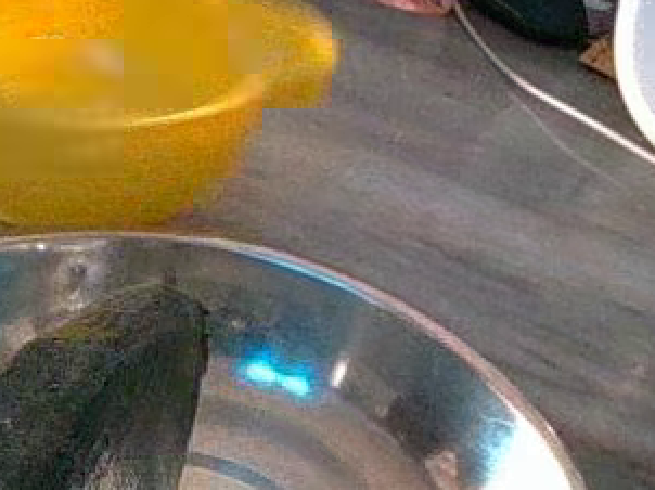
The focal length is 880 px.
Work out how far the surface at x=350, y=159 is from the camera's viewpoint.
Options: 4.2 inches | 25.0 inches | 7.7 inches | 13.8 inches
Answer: 13.8 inches
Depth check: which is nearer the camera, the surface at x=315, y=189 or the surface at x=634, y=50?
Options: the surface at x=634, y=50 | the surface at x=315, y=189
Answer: the surface at x=315, y=189
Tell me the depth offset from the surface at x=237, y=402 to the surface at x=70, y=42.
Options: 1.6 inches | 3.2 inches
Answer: 3.2 inches
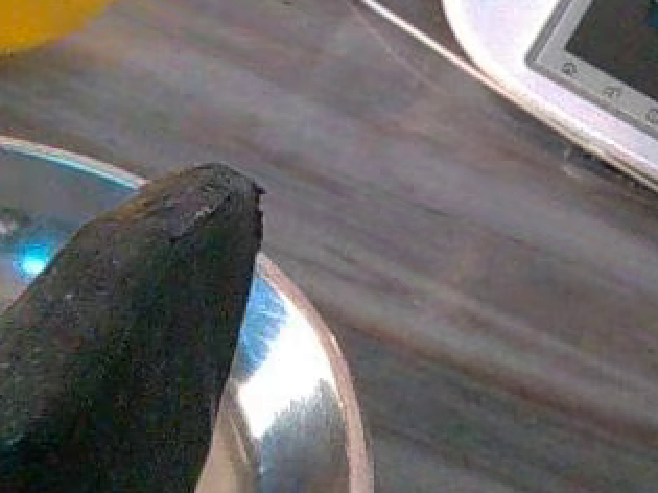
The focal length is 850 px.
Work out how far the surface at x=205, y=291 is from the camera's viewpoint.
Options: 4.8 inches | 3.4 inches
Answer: 3.4 inches
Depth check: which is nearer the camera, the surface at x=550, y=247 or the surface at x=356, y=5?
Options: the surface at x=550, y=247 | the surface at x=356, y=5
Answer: the surface at x=550, y=247
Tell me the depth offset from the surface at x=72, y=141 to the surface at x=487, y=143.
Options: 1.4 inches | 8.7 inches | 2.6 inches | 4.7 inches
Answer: 4.7 inches
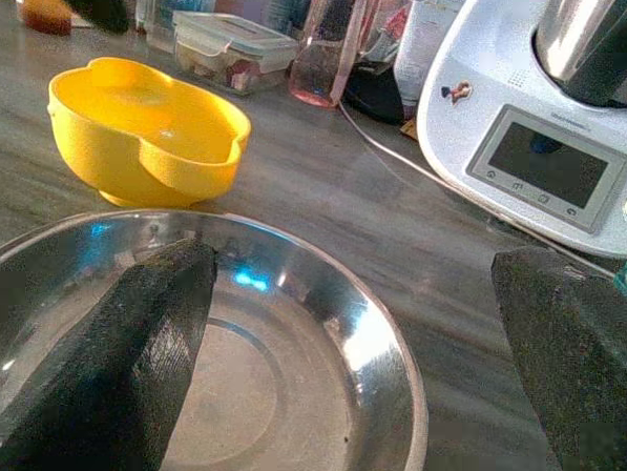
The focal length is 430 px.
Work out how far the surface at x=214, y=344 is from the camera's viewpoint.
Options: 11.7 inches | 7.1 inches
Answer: 7.1 inches
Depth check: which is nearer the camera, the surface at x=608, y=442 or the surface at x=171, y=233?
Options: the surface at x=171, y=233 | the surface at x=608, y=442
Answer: the surface at x=608, y=442
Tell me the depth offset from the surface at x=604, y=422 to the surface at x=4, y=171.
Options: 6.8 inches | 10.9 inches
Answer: 6.8 inches
